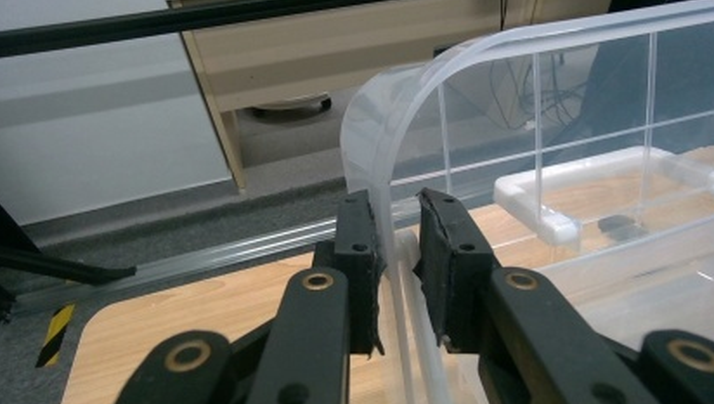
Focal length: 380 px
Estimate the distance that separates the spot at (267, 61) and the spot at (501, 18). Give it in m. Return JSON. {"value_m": 0.847}
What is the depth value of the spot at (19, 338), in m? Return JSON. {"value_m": 1.022}
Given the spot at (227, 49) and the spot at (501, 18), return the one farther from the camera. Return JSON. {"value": "spot at (501, 18)"}
